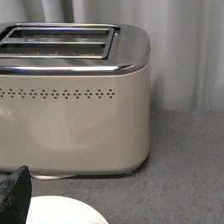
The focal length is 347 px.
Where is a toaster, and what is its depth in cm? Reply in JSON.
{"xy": [55, 103], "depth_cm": 42.4}
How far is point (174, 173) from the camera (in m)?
0.507
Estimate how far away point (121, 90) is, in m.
0.417
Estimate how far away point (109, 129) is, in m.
0.445
